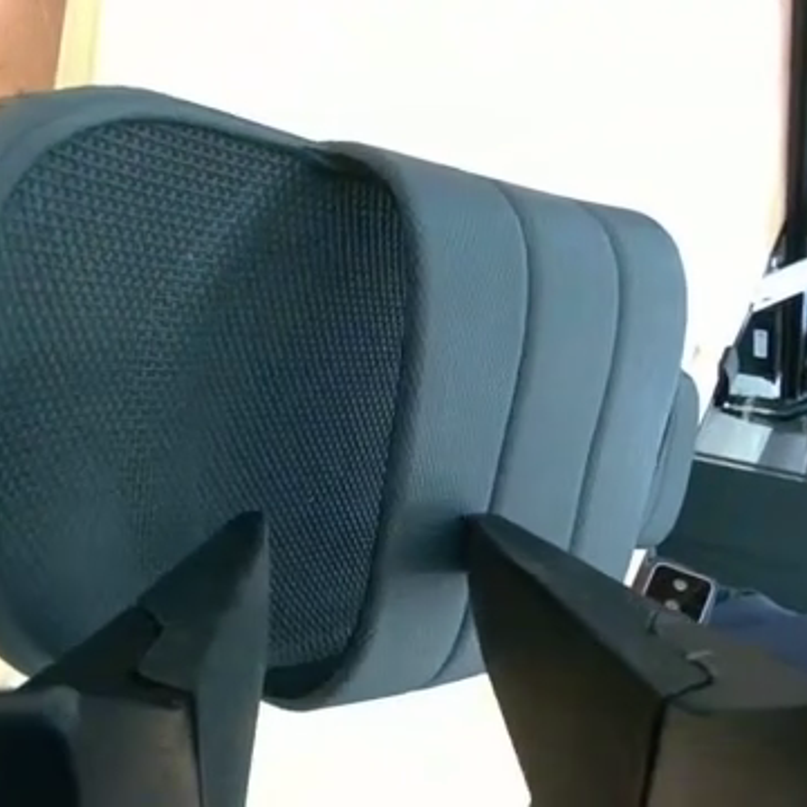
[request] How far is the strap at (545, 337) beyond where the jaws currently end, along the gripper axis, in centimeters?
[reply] 0.7
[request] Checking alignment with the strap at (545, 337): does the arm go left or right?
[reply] right
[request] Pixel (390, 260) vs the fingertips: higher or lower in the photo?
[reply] higher
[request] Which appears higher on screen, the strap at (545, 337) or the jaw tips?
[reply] the strap at (545, 337)
